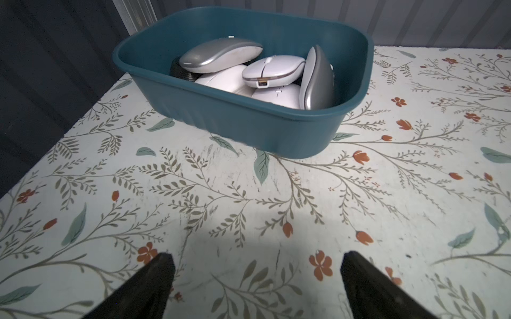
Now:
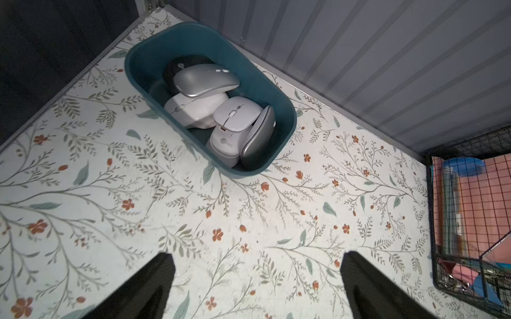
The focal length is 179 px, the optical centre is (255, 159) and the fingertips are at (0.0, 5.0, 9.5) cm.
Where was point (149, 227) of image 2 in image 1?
[189, 285]
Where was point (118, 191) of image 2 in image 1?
[129, 236]
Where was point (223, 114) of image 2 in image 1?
[256, 68]
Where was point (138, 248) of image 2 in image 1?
out of view
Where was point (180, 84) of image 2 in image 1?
[187, 61]
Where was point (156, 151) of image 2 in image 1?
[179, 162]
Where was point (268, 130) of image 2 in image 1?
[329, 73]
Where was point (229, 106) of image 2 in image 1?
[260, 62]
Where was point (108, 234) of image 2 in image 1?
out of view
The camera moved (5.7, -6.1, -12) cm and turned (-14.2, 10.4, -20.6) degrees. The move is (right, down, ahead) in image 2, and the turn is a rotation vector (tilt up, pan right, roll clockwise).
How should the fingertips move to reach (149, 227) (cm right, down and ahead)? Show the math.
Match in image 1: (189, 285)
Lens distortion: small
Without the rotation = (189, 285) rotated by (14.2, -10.4, 20.6) degrees = (127, 203)
Disparity in y = 203 - 227 = -24 px
Pixels from centre = 203 - 159 = 44 px
Depth = (focal length * move down - pixels from centre * move ahead) / disparity = (179 * (-6.1) - 44 * (-12)) / (-24) = (-1091.9 - (-528)) / (-24) = -563.9 / (-24) = 23.5 cm
Right of the camera ~ -13.9 cm
Down from the camera ~ 8.3 cm
From the fingertips = (right, down, depth) - fingertips = (-13.9, 8.3, 23.5) - (0.0, 5.0, 9.5) = (-13.9, 3.3, 14.0) cm
If I closed now, would that point be between the fingertips? no
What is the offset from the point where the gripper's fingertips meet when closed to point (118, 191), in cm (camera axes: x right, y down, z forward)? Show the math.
Match in image 1: (129, 236)
Lens distortion: small
Without the rotation = (129, 236) rotated by (14.2, -10.4, 20.6) degrees = (66, 137)
Disparity in y = 137 - 191 = -54 px
Pixels from centre = 137 - 159 = -22 px
Depth = (focal length * move down - pixels from centre * move ahead) / disparity = (179 * (-6.1) - (-22) * (-12)) / (-54) = (-1091.9 - 264) / (-54) = -1355.9 / (-54) = 25.1 cm
Right of the camera ~ -19.3 cm
Down from the camera ~ 4.3 cm
From the fingertips = (right, down, depth) - fingertips = (-19.3, 4.3, 25.1) - (0.0, 5.0, 9.5) = (-19.3, -0.7, 15.6) cm
If I closed now, would that point be between the fingertips? no
